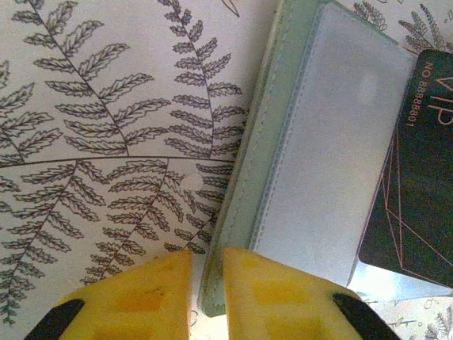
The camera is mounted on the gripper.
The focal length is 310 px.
Does the end effector need a leftward or rightward shift to align with the dark credit card at <421, 182>? Return JSON. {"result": "right"}
Up-down offset from the TCP line to the dark credit card at <421, 182>, per the wrist camera (inches)? Return JSON. Count up as positive. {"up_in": 0.3}
